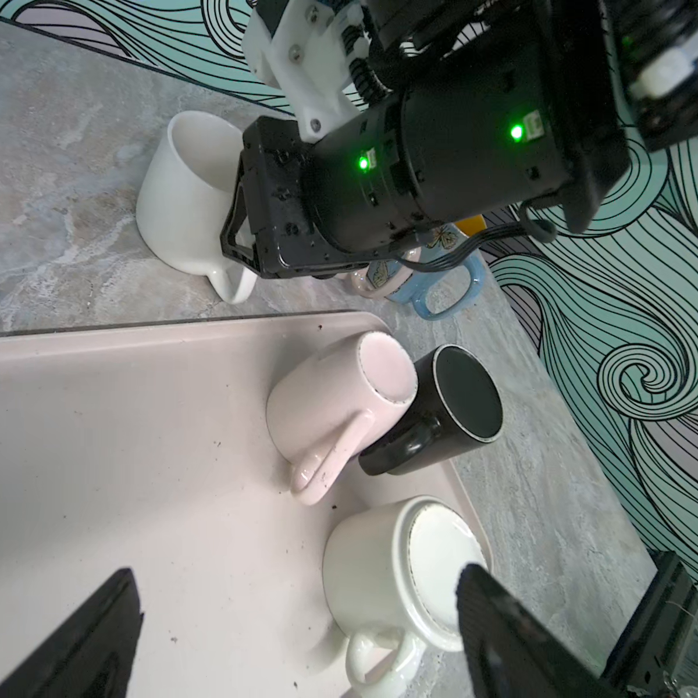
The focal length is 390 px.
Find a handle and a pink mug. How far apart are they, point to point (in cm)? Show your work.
Handle: pixel (310, 481), depth ≈ 26.2 cm
Pink mug: pixel (341, 398), depth ≈ 25.4 cm
Offset in the image plane ≈ 5.6 cm
Depth offset = 26.2 - 25.4 = 0.8 cm
Total distance = √(offset in the image plane² + depth offset²) = √(5.6² + 0.8²) = 5.7 cm
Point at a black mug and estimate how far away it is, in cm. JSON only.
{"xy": [450, 420], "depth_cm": 28.5}
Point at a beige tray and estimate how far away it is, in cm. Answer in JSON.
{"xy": [109, 461], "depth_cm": 24.5}
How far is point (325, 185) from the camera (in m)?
0.183
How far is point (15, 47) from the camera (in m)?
0.353
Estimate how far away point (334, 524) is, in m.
0.308
